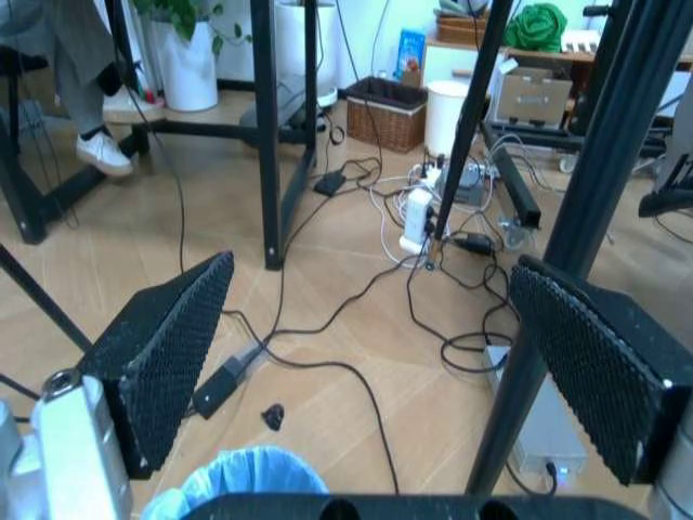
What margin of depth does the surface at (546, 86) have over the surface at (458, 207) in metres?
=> 0.38
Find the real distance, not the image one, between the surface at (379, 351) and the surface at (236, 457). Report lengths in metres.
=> 0.54
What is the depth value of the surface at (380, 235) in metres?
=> 1.36
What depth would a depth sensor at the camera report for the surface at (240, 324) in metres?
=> 1.01
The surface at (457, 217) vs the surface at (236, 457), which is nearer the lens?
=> surface at (236, 457)
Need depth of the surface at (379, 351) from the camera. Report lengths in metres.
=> 0.96
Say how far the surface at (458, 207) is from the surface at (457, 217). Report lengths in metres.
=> 0.07
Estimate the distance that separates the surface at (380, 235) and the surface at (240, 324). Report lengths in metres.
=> 0.60
